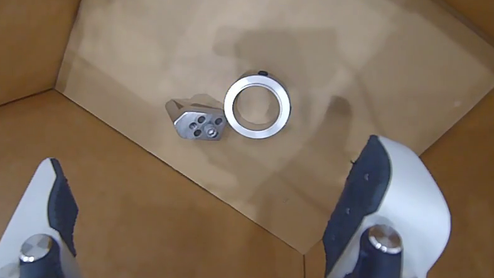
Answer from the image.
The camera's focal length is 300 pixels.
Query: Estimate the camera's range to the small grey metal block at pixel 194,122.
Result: Approx. 238 mm.
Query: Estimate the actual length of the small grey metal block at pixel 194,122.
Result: Approx. 45 mm.
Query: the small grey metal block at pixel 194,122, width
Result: Approx. 29 mm.
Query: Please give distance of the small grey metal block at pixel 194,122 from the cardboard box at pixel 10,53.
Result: Approx. 142 mm.
